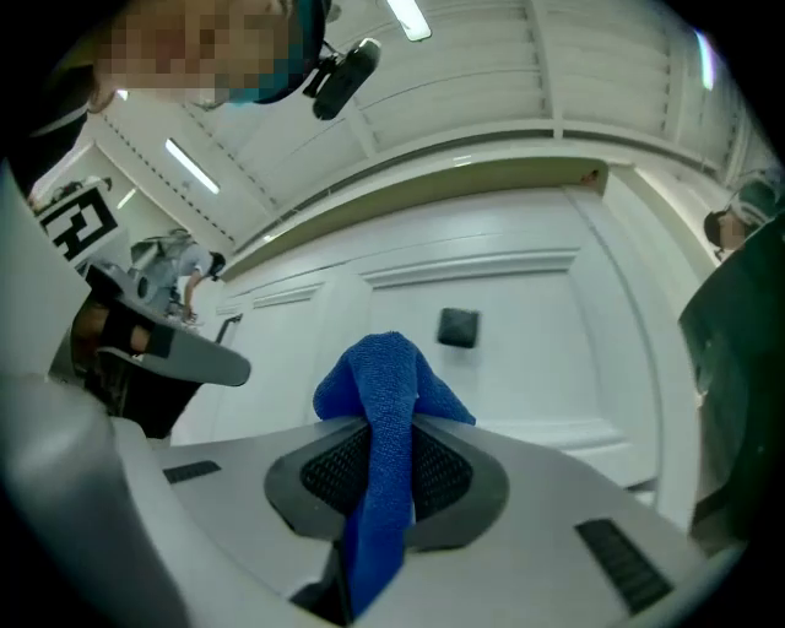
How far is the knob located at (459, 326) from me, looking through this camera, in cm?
I'd estimate 13.1 cm.
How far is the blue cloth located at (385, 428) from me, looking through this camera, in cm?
I'd estimate 8.4 cm.
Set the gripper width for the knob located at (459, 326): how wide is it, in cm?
Close to 2.9 cm.
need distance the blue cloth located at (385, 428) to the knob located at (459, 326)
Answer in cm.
They're about 8.5 cm apart.
